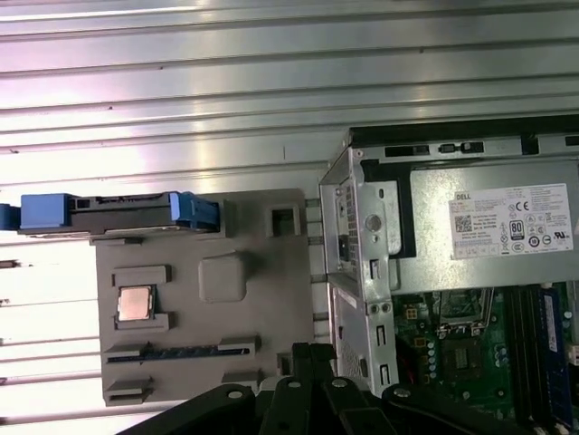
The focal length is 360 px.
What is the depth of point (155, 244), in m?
0.366
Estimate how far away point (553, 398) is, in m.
0.349
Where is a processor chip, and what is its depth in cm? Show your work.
Pixel: (136, 299)
Edges: (118, 304), (151, 304)
Size in pixels = 151 - 118 = 33 px
Actual size ≈ 3.4 cm
Depth = focal length · actual size / size in pixels = 360 · 3.4 / 33 = 37.1 cm
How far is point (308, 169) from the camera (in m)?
0.383
